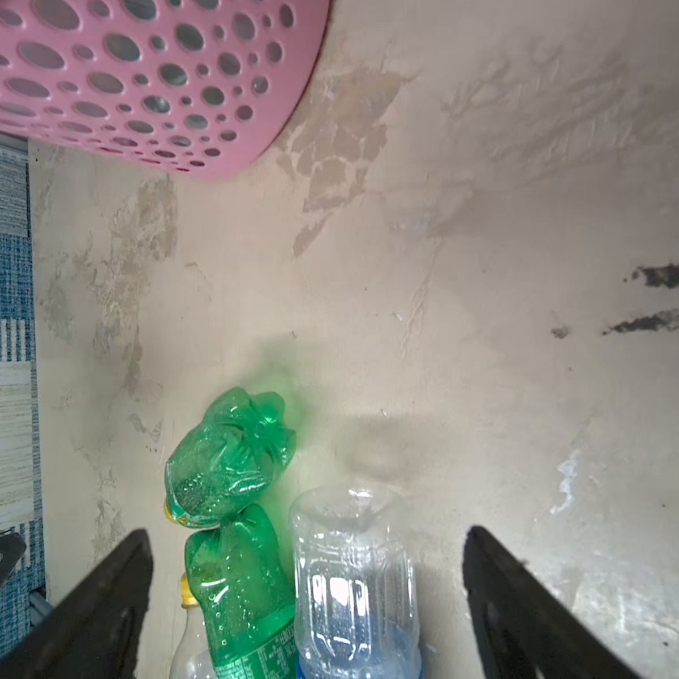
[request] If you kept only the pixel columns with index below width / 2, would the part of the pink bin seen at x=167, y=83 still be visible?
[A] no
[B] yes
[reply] [B]
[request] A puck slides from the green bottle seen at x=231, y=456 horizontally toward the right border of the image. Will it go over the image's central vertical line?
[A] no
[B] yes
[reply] [B]
